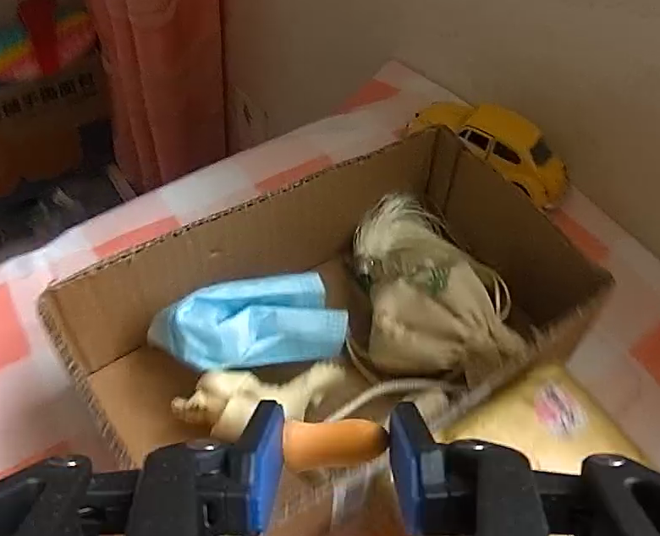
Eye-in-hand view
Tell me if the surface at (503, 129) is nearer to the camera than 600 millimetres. yes
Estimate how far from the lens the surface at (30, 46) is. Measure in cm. 86.4 centimetres
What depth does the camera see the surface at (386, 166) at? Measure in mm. 335 millimetres
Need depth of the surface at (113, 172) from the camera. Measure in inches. 40.1 inches
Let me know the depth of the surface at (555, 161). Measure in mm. 396 millimetres
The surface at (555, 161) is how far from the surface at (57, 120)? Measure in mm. 768 millimetres
